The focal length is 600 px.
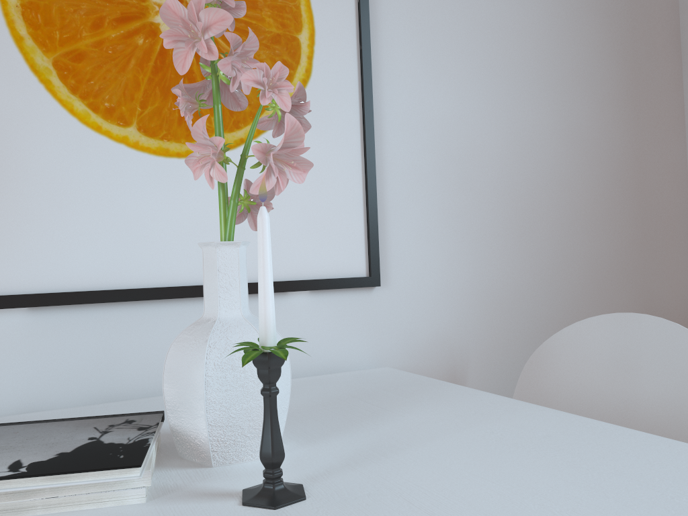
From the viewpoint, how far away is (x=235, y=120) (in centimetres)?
110

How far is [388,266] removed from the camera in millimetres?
1246

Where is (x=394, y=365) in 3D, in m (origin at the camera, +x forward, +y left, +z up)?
(1.24, -0.14, -0.24)

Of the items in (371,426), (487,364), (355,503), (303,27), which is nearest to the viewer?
(355,503)

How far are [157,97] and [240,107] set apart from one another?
1.13 ft

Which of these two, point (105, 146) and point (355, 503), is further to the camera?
point (105, 146)

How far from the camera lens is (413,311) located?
1.27 m

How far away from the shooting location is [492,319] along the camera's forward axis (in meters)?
1.36

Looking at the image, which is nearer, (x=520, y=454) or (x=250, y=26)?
(x=520, y=454)

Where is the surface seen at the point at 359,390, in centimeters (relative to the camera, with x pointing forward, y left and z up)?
(98, -5, -23)

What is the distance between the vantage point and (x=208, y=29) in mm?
677

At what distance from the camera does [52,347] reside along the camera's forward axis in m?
0.96

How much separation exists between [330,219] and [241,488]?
0.68 metres

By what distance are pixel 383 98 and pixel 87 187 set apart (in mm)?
623

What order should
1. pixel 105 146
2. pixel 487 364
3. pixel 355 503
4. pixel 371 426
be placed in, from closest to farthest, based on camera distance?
pixel 355 503 < pixel 371 426 < pixel 105 146 < pixel 487 364

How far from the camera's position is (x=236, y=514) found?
1.66 feet

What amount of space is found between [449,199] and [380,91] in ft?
0.92

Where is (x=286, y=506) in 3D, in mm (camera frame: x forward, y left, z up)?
(519, 34, -222)

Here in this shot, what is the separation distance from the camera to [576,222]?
150 centimetres

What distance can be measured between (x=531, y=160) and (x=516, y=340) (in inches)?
17.0

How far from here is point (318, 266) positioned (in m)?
1.16

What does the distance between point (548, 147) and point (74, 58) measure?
1.08m
